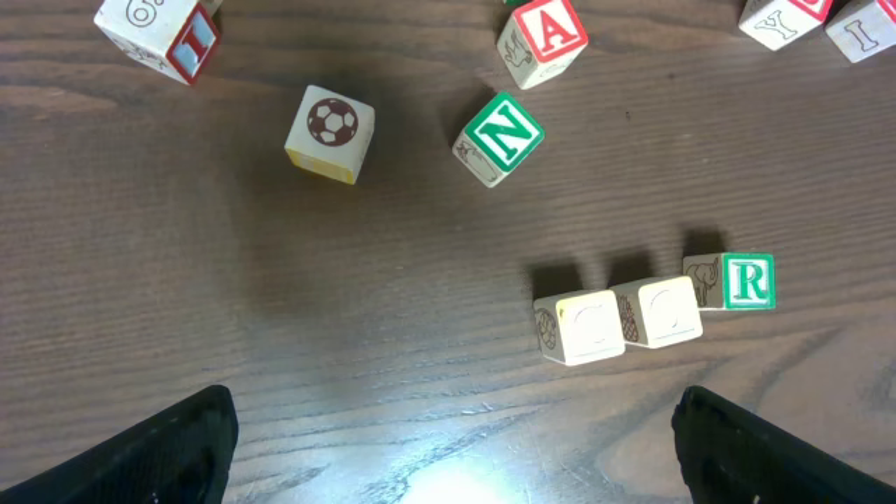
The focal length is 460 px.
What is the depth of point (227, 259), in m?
0.21
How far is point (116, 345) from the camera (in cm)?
19.9
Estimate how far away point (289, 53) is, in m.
0.22
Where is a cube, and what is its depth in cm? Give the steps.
Pixel: (501, 135)
Opposite edges: (468, 169), (526, 111)
Span in the image = √((526 - 468)² + (169 - 111)²) = 82 px
Actual span ≈ 3.9 cm
Distance = focal length · actual span / span in the image = 460 · 3.9 / 82 = 21.9 cm
